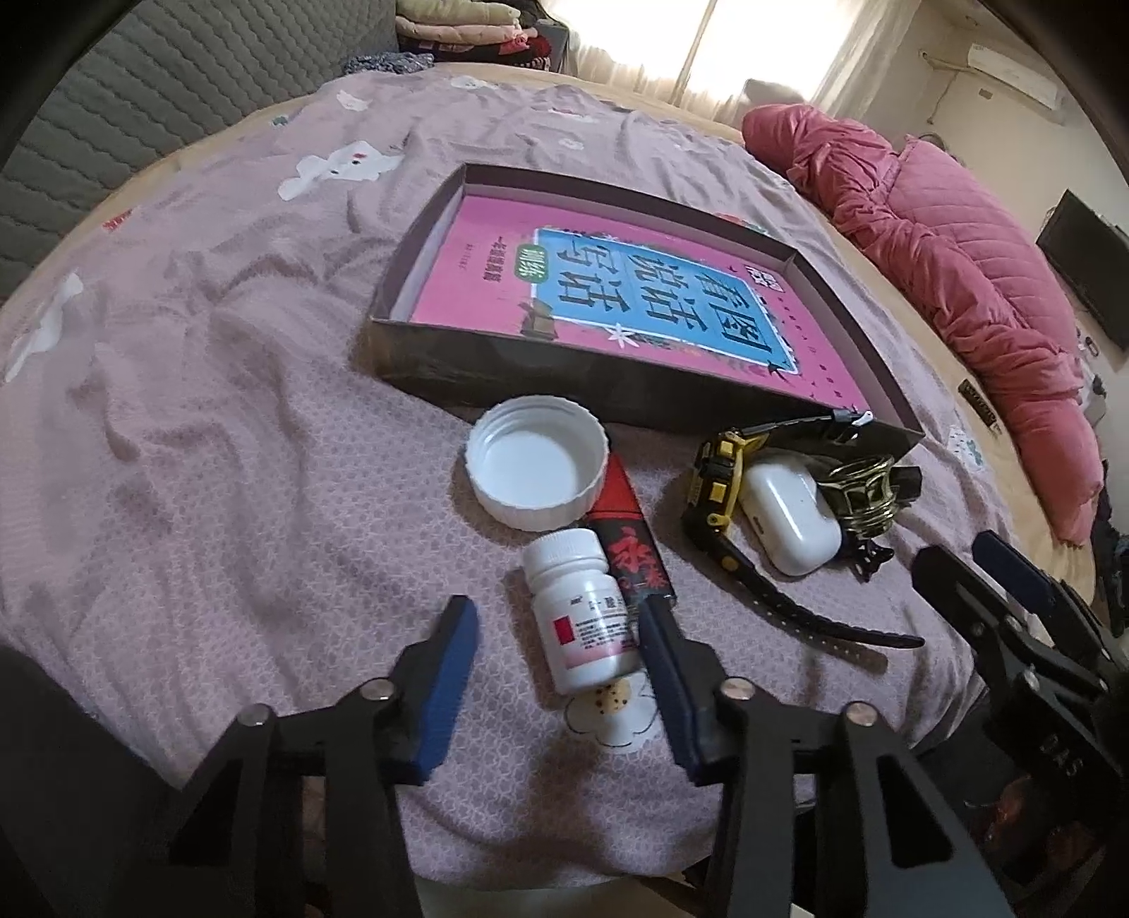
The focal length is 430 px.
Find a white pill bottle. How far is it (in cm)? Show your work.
Location: (586, 622)
Endpoints: (535, 621), (622, 596)
Apparent size = sqrt((622 - 535)**2 + (621 - 596)**2) = 91 px
Physical size ~ 2.6 cm
Distance = focal length * physical size / apparent size = 430 * 2.6 / 91 = 12.3 cm
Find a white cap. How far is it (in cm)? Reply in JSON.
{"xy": [538, 472], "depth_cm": 14.7}
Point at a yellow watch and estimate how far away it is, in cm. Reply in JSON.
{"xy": [720, 474], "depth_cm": 15.2}
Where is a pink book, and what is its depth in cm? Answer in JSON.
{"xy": [636, 297], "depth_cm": 23.1}
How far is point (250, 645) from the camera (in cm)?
10.8
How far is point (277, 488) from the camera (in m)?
0.131
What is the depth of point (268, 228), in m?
0.206
